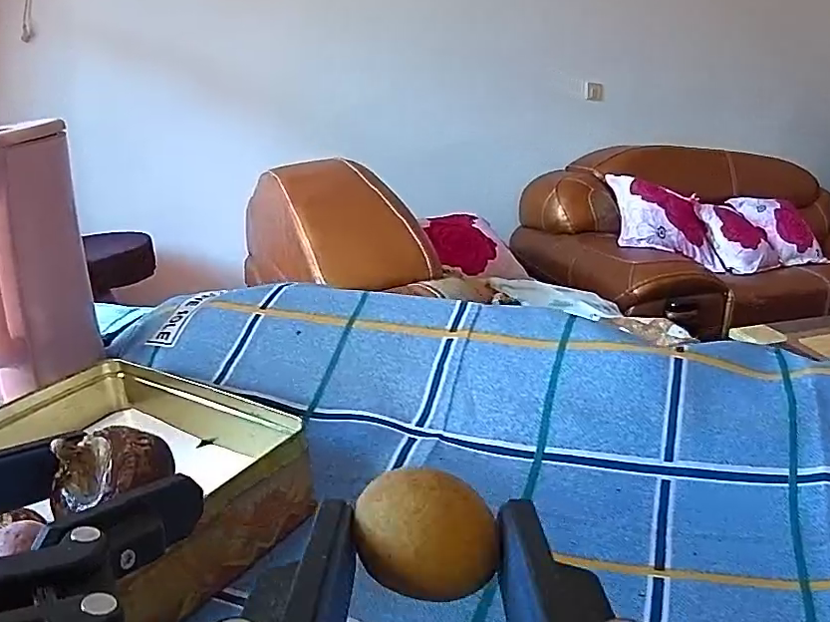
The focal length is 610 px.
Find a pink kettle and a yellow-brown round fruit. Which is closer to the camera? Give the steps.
Pink kettle: pixel (17, 287), depth ≈ 38.3 cm
Yellow-brown round fruit: pixel (421, 529), depth ≈ 10.7 cm
Depths: 10.7 < 38.3
Closer: yellow-brown round fruit
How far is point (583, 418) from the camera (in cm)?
36.0
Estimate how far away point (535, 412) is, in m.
0.37
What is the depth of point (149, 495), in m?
0.14
